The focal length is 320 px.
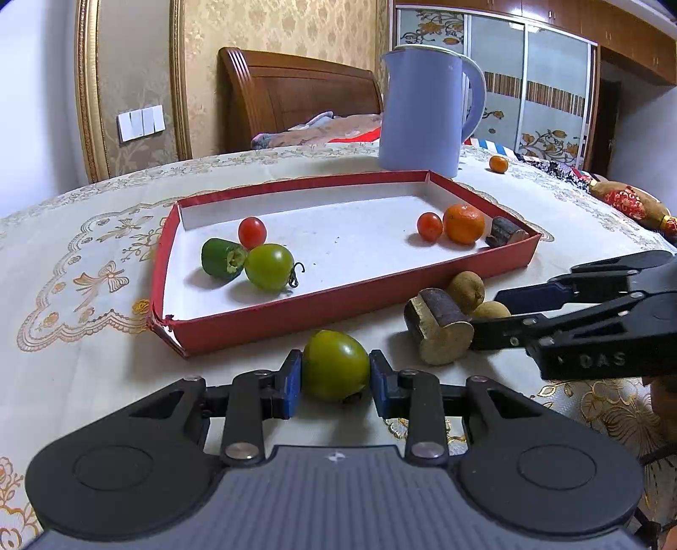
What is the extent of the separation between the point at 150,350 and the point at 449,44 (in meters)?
3.897

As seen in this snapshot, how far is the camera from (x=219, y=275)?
228mm

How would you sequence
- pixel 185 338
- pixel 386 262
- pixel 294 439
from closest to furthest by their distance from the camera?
1. pixel 294 439
2. pixel 185 338
3. pixel 386 262

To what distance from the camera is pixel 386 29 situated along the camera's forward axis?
231.0 centimetres

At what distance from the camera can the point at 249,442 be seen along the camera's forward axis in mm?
64

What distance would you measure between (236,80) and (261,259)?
1162mm

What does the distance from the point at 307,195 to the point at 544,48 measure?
12.452ft

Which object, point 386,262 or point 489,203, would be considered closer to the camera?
point 386,262

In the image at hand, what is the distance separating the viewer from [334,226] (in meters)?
0.315

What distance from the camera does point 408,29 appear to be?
272.2cm

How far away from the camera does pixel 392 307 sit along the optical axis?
215mm

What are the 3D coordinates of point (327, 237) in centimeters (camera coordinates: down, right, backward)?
(-4.1, -0.8, -29.7)

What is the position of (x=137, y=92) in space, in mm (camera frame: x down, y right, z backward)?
(-578, -605, -699)

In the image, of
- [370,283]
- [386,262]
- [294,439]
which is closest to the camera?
[294,439]

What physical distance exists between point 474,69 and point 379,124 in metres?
1.342

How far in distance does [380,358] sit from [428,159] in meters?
0.442

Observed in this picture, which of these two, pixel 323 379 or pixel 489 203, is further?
pixel 489 203

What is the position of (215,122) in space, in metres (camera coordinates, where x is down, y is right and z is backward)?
(-0.634, -0.481, -1.093)

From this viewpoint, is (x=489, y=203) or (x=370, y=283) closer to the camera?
(x=370, y=283)

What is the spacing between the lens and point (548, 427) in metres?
0.059

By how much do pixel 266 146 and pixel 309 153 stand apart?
0.598m

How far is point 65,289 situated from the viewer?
220 mm

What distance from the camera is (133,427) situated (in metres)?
0.059
